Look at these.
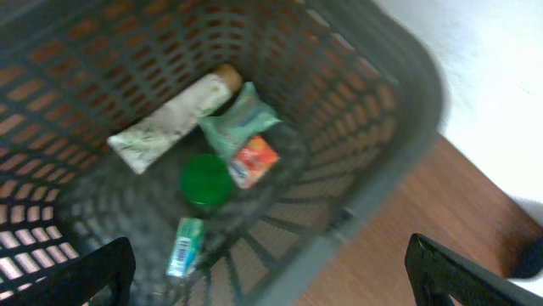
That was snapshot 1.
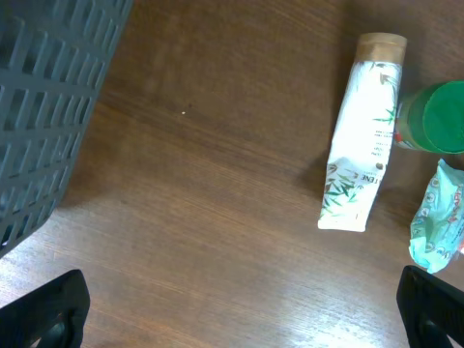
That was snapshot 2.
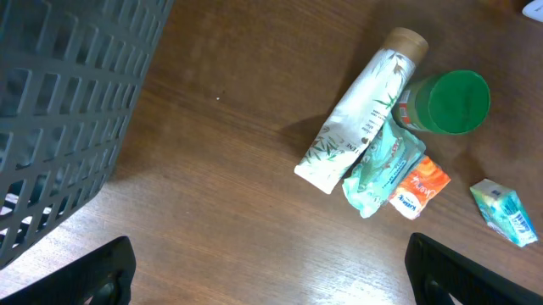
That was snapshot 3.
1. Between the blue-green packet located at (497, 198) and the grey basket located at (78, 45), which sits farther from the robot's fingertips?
The blue-green packet
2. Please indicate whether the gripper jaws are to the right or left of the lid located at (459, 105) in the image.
Left
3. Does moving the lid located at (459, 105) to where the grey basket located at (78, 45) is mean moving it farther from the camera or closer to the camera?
Closer
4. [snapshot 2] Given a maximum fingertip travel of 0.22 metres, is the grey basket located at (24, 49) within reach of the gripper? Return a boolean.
True
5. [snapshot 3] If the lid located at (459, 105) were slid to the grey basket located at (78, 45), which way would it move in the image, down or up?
Up
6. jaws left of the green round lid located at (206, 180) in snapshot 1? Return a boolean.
False
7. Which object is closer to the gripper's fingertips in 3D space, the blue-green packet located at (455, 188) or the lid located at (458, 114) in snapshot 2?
The lid
